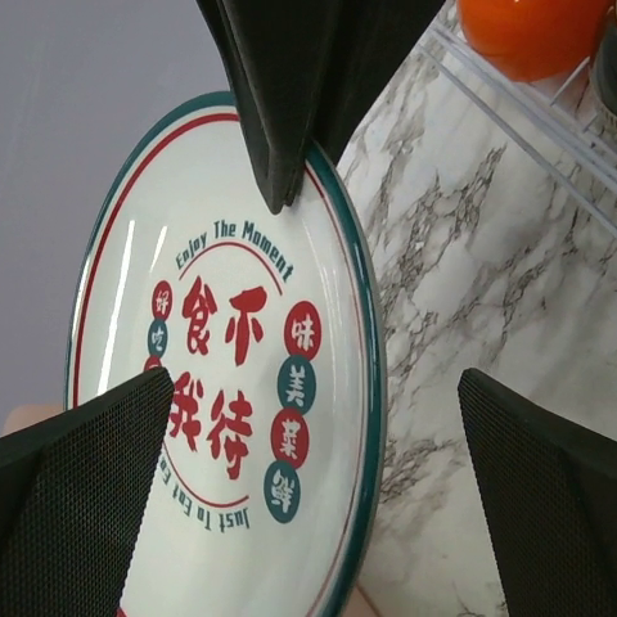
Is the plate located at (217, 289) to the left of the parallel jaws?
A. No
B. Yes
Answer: B
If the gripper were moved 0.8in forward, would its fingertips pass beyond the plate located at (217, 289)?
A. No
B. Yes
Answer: A
